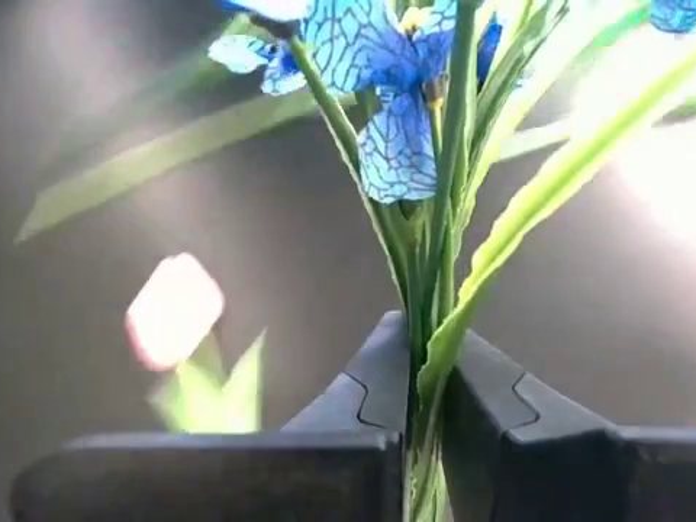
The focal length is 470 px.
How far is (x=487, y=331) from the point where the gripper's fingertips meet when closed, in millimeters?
234

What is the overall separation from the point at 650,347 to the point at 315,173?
0.905ft

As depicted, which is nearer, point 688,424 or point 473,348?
point 473,348

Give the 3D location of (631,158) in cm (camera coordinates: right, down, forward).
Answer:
(23.3, -8.4, 36.9)

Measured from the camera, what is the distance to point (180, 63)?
1.223 ft

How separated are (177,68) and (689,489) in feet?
1.338

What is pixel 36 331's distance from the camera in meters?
0.312

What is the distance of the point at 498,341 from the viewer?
0.324m

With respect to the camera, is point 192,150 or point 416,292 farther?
point 192,150

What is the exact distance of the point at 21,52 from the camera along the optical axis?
370 millimetres

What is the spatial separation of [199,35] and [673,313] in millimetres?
425

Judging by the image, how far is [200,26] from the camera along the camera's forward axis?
0.383 m

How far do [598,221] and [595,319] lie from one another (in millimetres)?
78

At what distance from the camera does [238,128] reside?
0.359m

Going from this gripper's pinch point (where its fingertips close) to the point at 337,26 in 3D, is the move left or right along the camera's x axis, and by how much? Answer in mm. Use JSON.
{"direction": "left", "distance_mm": 20}

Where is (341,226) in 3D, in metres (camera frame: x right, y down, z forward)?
(-0.004, -0.025, 0.342)

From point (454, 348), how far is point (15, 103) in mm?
401

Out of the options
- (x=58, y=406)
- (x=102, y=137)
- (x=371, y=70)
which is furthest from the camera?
(x=102, y=137)

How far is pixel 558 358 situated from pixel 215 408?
23.3cm

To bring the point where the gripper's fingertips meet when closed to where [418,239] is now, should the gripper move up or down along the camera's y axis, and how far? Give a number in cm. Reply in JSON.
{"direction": "up", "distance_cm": 2.2}

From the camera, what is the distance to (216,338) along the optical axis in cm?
31.6

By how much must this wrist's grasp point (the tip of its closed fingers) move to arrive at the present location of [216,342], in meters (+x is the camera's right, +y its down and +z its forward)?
(-0.103, 0.036, 0.207)

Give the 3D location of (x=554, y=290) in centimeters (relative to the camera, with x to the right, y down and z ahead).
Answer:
(15.1, 2.2, 33.5)

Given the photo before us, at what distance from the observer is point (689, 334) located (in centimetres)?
33.0

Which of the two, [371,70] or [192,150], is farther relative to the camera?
[192,150]

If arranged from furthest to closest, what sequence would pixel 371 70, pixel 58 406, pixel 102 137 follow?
pixel 102 137 → pixel 58 406 → pixel 371 70

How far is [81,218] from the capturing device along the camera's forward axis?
0.335 m
